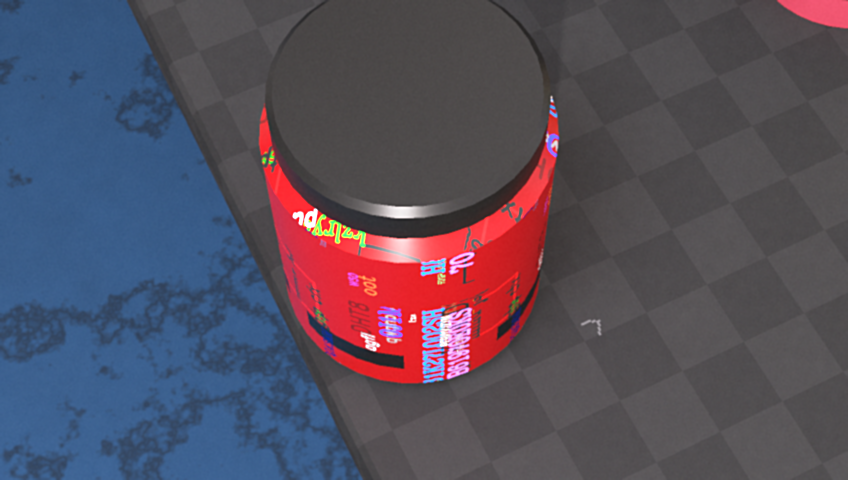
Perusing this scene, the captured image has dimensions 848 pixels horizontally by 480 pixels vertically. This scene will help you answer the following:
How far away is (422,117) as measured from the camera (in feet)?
1.26

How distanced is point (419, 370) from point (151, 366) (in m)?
0.84

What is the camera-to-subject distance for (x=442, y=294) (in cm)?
40.7

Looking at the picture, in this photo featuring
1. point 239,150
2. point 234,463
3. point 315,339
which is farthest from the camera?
point 234,463

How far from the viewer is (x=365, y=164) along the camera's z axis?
1.244ft

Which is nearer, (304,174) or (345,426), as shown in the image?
(304,174)

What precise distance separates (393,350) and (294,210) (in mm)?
64

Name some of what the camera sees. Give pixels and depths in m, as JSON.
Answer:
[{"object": "jar", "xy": [410, 180], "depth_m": 0.377}]

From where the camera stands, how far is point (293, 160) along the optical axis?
1.248ft

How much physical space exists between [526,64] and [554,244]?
0.353ft

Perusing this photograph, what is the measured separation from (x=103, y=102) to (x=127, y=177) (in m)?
0.08

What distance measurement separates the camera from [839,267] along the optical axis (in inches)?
19.04

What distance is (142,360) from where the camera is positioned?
1261 millimetres

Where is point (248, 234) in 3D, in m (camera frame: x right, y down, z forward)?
(-0.058, -0.002, 0.502)

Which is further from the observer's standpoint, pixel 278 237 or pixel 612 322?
pixel 612 322

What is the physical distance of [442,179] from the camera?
1.236 feet

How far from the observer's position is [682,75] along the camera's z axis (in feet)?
1.70

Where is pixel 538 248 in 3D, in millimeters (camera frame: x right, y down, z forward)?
(33, 2, 432)
